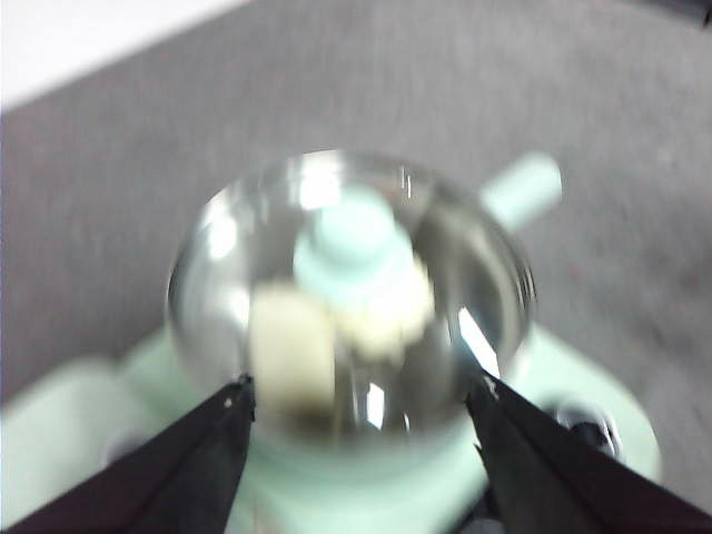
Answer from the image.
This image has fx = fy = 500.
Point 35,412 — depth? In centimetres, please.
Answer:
It's about 24 centimetres away.
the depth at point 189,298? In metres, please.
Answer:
I'd estimate 0.22 metres.
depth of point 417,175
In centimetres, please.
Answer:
Close to 27 centimetres.
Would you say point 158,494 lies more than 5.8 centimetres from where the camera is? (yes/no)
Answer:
yes
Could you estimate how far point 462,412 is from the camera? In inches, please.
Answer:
That's 8 inches.
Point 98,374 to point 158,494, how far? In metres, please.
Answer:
Looks like 0.20 metres.
